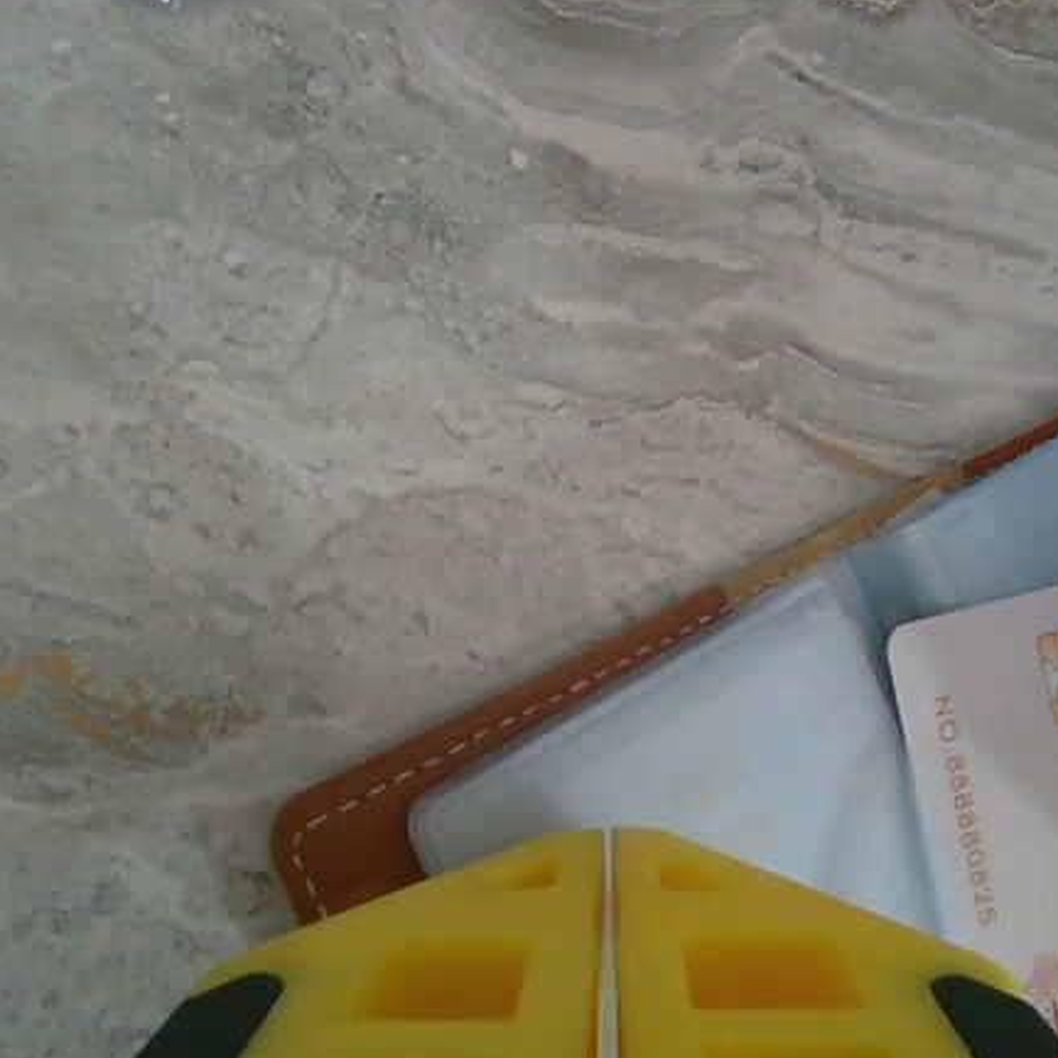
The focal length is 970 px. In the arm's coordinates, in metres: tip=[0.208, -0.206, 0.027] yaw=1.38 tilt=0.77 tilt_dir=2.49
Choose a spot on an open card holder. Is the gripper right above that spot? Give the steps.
Open card holder: pixel (781, 715)
Where the gripper would land: (551, 863)
Error right in the image ≈ 0.024 m
Error up in the image ≈ 0.016 m
Image right, in the arm's axes = (cos(yaw), sin(yaw)) = (cos(1.38), sin(1.38)) = (0.190, 0.982)
Image up, in the arm's axes = (-sin(yaw), cos(yaw)) = (-0.982, 0.190)
Move = error right · image right + error up · image up = 0.024 · (0.190, 0.982) + 0.016 · (-0.982, 0.190) = (-0.011, 0.027) m
Goal = tip + move = (0.208, -0.206) + (-0.011, 0.027) = (0.197, -0.179) m
Distance to move = √((-0.011)² + 0.027²) = 0.029 m
Lined up (within 0.02 m)? 0.029 ≥ 0.02, so no
